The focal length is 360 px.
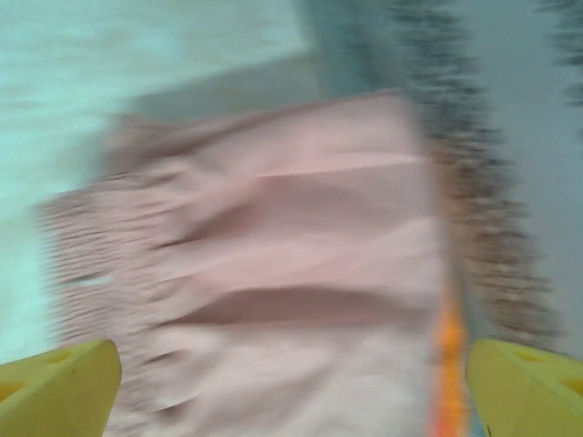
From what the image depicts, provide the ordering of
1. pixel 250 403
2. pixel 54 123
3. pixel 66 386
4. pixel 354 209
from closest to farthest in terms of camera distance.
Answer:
pixel 66 386 < pixel 250 403 < pixel 354 209 < pixel 54 123

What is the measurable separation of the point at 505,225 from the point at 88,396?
11.73 inches

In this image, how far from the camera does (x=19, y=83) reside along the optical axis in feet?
1.001

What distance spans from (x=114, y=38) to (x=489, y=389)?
380mm

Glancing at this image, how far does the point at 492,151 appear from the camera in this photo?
10.84 inches

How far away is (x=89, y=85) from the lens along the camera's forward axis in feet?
1.037

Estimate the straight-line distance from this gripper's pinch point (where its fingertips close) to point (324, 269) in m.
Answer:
0.164

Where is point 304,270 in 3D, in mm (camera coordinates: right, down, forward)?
(9, 34, 253)

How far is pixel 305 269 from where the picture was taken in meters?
0.253

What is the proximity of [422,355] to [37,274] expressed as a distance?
0.312 metres

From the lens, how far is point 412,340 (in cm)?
25.8

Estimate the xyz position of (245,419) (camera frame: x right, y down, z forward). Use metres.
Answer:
(-0.030, 0.129, 0.233)

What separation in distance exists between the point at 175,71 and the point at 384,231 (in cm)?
24.0

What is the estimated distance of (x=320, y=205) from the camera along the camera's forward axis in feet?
0.855

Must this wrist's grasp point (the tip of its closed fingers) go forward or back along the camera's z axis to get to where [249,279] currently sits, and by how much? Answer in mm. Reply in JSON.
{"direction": "forward", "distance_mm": 150}

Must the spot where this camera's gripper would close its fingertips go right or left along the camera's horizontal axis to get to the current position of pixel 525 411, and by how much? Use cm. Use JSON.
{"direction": "right", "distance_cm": 4.7}

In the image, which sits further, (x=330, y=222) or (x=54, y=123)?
(x=54, y=123)

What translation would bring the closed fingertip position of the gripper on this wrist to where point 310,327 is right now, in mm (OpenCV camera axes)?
(12, 36, 150)

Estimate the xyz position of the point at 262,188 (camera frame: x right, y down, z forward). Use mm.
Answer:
(-20, -24, 254)

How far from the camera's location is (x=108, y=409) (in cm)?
8.8

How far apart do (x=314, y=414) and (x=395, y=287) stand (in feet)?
0.343

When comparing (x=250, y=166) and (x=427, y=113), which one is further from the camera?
(x=427, y=113)

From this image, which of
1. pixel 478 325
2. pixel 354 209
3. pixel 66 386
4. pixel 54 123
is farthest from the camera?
pixel 478 325

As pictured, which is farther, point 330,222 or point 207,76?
point 207,76

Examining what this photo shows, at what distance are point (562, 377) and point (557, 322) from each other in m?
0.239

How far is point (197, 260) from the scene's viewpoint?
232mm

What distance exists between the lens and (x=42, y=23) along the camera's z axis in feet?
1.028
